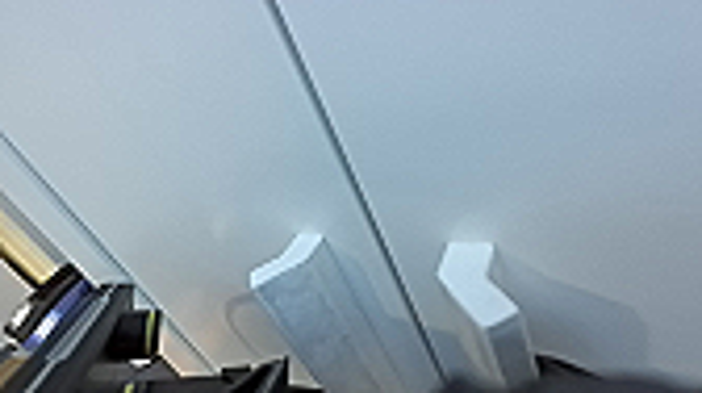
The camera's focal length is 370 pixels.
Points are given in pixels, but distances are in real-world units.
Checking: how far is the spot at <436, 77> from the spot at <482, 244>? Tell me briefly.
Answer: The distance is about 0.054 metres.
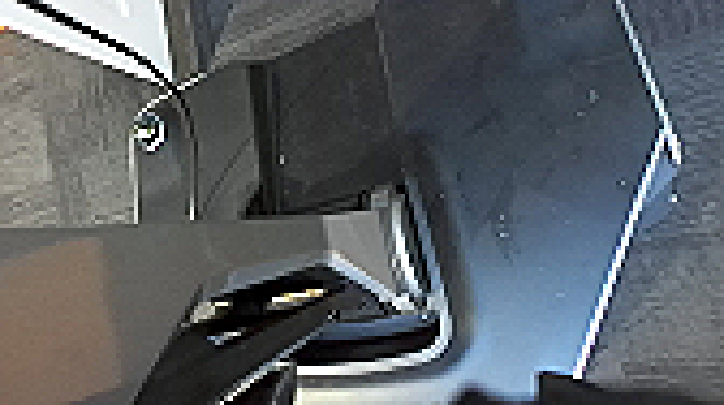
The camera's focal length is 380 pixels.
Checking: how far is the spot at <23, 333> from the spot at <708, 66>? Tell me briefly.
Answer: The distance is about 0.784 metres.
